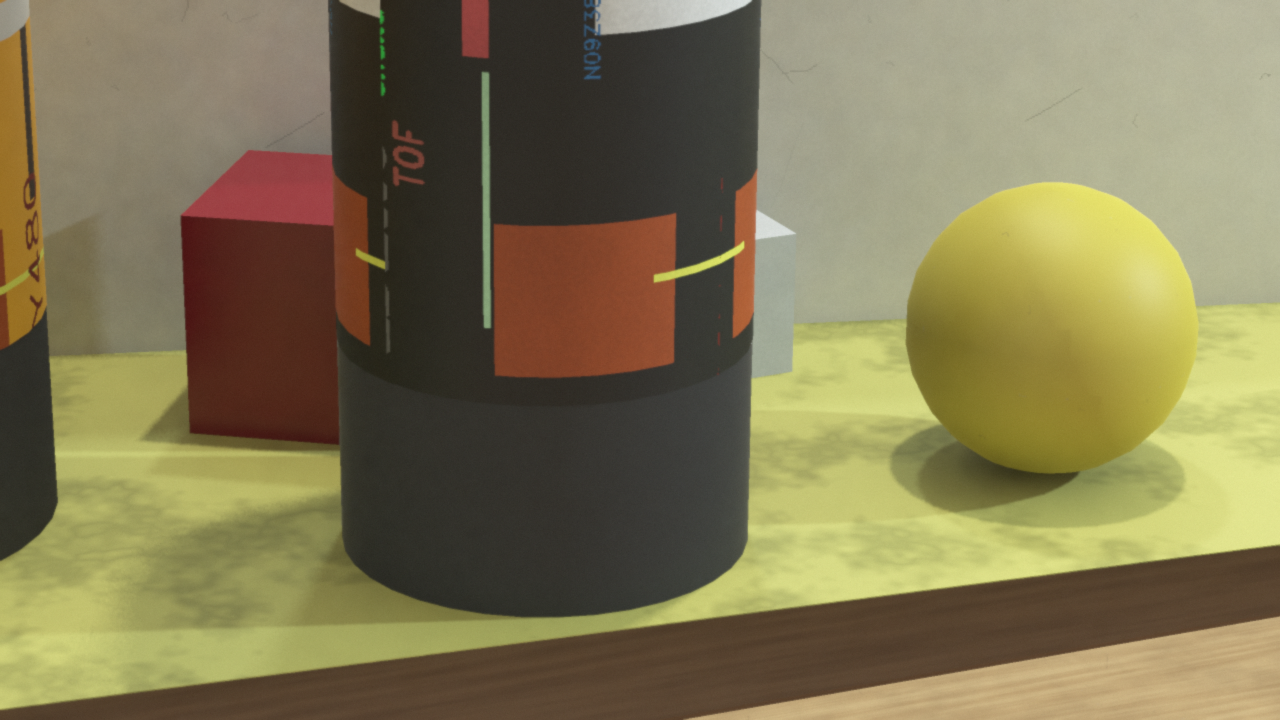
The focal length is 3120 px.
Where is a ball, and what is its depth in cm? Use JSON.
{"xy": [1051, 328], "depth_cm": 58.2}
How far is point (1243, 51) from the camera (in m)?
0.690
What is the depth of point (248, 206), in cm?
62.1
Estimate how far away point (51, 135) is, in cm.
65.5
